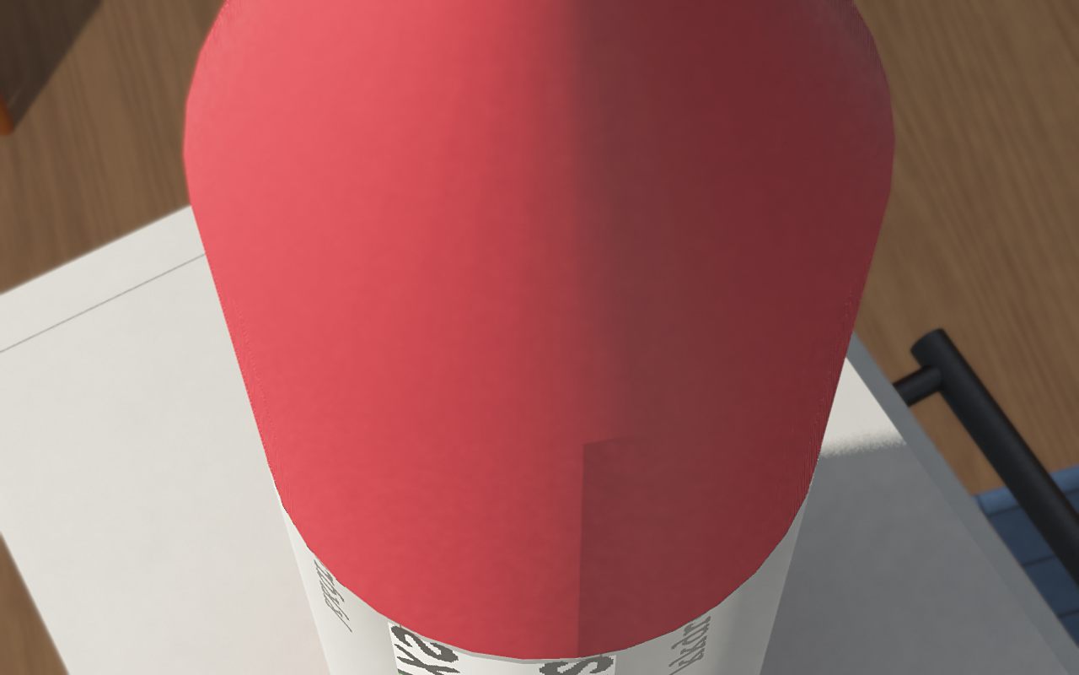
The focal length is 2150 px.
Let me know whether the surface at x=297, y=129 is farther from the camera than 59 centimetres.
No
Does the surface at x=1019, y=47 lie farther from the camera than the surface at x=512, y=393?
Yes
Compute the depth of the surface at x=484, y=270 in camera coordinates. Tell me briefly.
It's about 23.3 centimetres away.
